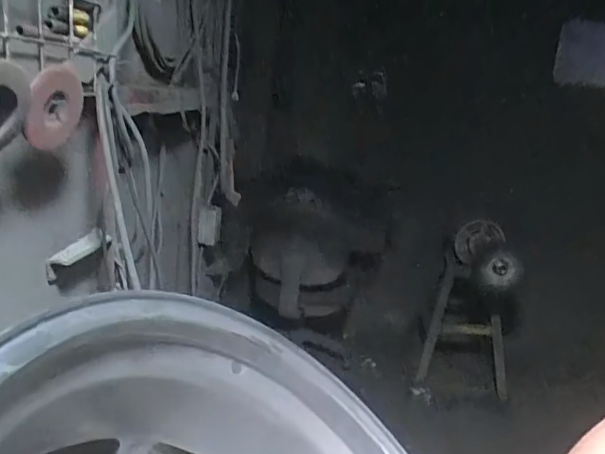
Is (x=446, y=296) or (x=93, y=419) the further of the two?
(x=446, y=296)

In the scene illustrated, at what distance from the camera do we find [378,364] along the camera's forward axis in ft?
6.86

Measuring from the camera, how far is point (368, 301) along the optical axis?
2.07 metres

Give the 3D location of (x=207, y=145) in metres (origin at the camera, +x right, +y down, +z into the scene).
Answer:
(-0.241, -0.208, 1.250)

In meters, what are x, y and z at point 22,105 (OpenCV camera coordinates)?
(-0.272, -0.118, 0.478)

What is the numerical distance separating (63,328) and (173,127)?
775 millimetres

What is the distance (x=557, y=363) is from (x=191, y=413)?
74.13 inches

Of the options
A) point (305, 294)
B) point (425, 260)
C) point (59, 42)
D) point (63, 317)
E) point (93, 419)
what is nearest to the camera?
point (63, 317)

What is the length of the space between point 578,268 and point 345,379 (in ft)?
3.44

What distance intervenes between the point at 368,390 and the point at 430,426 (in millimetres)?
295

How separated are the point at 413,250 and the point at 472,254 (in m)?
0.24

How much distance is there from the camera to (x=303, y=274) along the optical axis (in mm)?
1861

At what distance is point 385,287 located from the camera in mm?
2083

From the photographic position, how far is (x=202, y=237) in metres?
1.31

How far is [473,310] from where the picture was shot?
6.598ft

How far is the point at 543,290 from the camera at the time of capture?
6.571ft

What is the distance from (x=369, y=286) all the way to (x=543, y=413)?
83.3 centimetres

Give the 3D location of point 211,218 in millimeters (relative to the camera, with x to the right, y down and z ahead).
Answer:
(-237, -23, 1283)

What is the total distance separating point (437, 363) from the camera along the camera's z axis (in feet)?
6.27

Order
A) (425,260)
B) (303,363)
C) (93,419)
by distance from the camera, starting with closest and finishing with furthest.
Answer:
(93,419) < (303,363) < (425,260)

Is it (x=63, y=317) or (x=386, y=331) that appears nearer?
(x=63, y=317)

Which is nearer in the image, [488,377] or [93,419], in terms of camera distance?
[93,419]

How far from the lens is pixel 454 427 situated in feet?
6.20
